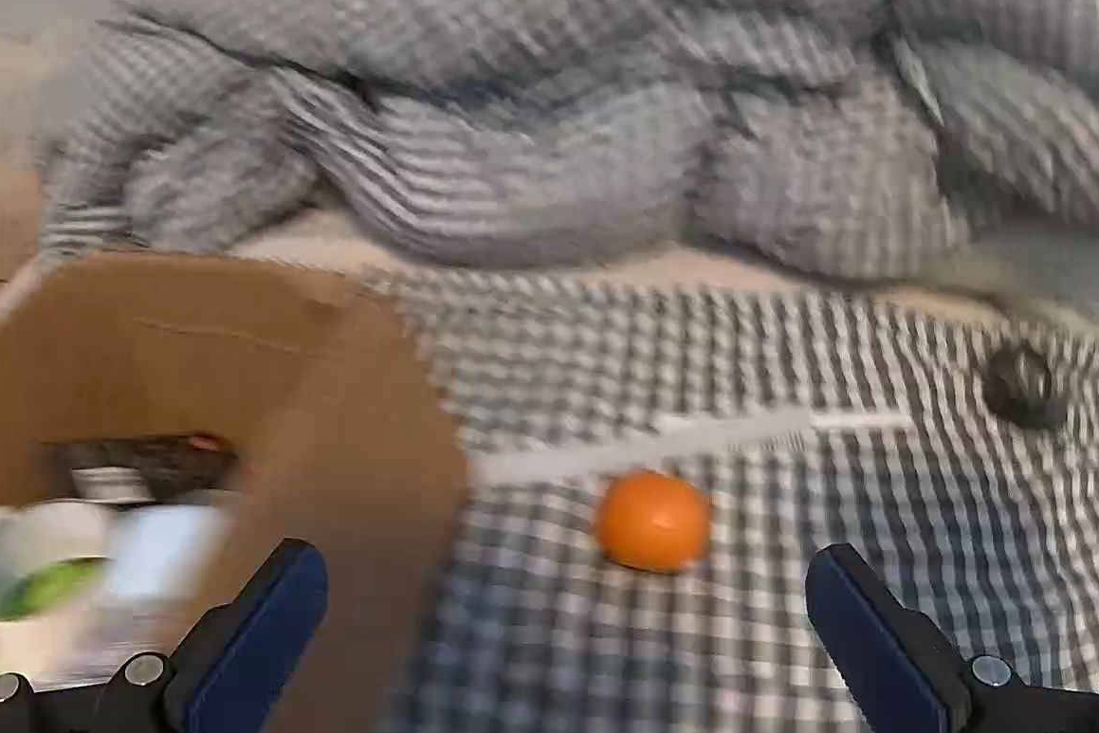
<question>Left or right: which direction should I push the pale blue case at (x=162, y=552) to widen its gap from the photo's centre line?</question>
<answer>left</answer>
<question>In which direction, right or left, would the brown cardboard box at (x=361, y=395) travel across the frame if it were taken away from the middle?</question>
<answer>left</answer>
<question>Reading the photo left to right like a line of English text, do you come to the brown cardboard box at (x=361, y=395) before or after the photo's centre?</question>
<answer>before</answer>
